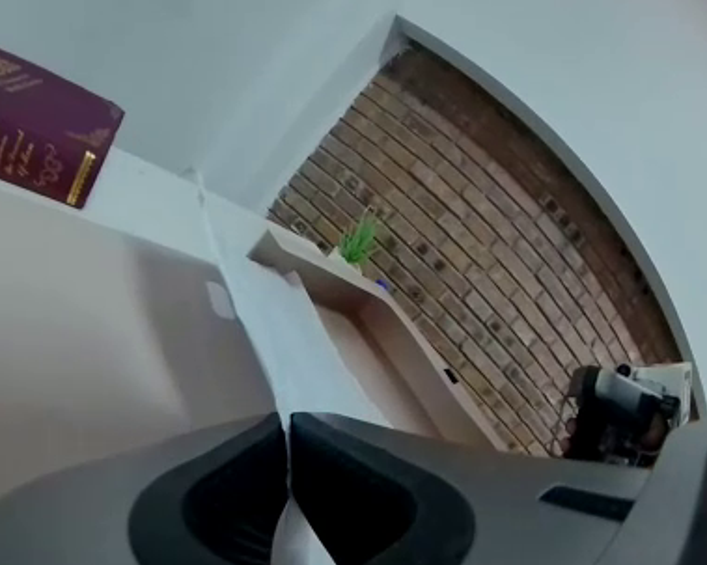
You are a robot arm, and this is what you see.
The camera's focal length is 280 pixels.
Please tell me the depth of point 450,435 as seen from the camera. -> About 278mm.
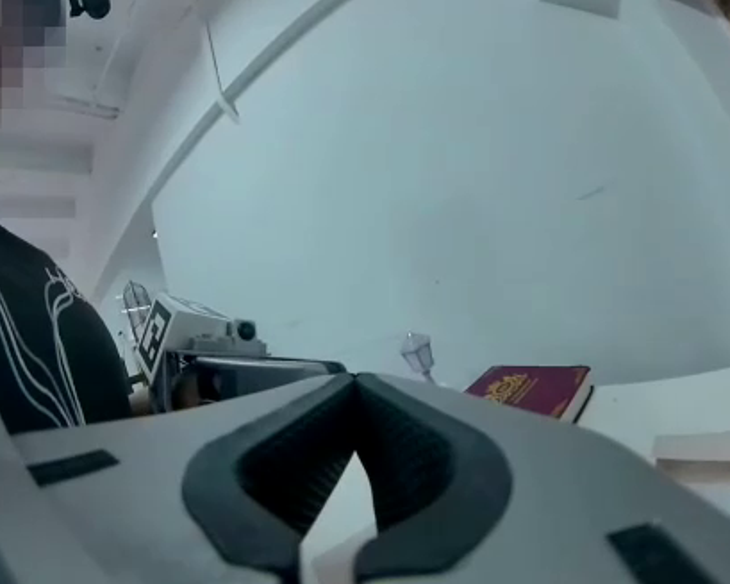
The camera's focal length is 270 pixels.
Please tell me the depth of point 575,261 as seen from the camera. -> About 573mm.
